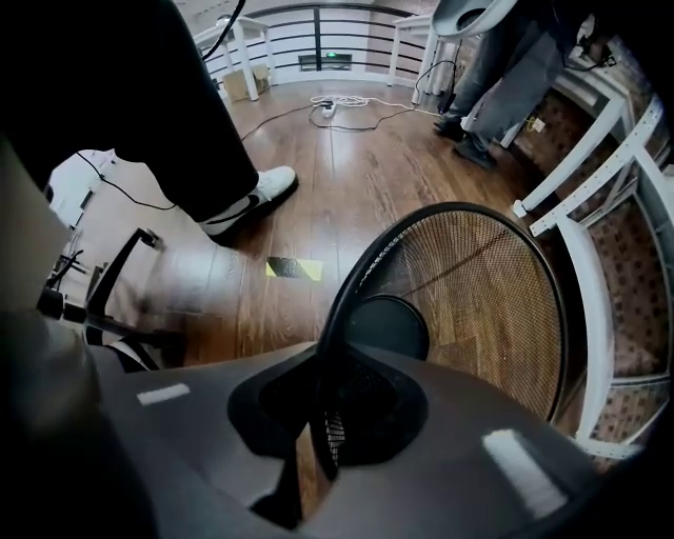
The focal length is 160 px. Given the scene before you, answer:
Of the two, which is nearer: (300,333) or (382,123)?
(300,333)

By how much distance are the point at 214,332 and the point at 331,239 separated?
39.0cm

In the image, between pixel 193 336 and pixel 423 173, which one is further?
pixel 423 173

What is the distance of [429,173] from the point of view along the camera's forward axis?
1.707 feet

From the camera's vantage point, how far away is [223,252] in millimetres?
407

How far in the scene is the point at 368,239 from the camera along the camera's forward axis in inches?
16.35

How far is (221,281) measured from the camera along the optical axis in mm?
377

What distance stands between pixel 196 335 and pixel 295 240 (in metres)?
0.376

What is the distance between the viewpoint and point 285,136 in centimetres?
62.2

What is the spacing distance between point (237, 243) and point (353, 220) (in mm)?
340

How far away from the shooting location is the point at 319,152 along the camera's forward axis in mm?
561

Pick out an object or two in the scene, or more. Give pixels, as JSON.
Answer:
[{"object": "wastebasket", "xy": [479, 290]}]

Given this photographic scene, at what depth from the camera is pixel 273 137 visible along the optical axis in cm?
62.7

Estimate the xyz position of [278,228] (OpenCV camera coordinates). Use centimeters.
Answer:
(-16.3, -10.8, 43.0)

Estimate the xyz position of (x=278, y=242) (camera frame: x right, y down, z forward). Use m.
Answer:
(-0.156, -0.066, 0.415)

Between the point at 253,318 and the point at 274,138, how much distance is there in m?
0.804

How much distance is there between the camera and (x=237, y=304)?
35.6cm

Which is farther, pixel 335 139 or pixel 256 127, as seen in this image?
pixel 256 127
